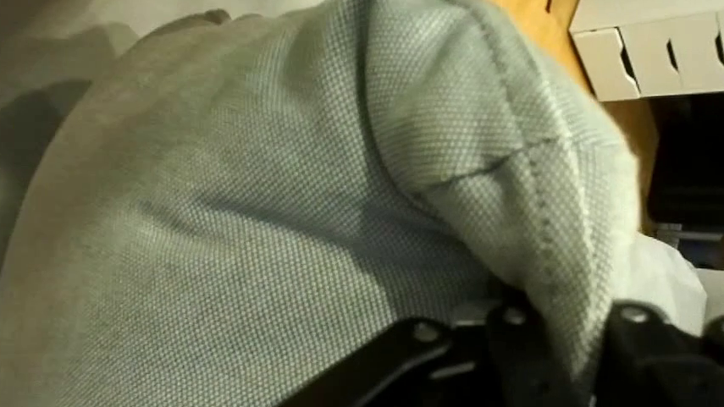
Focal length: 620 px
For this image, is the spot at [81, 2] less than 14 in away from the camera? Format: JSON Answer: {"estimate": false}
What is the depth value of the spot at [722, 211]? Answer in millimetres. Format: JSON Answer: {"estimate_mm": 2571}
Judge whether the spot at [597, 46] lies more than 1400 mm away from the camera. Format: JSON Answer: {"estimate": true}
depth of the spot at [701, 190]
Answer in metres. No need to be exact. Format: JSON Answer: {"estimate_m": 2.61}
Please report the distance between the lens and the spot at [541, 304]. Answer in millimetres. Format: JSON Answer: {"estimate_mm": 120}
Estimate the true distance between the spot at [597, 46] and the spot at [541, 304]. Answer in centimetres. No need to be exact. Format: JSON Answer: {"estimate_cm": 205}
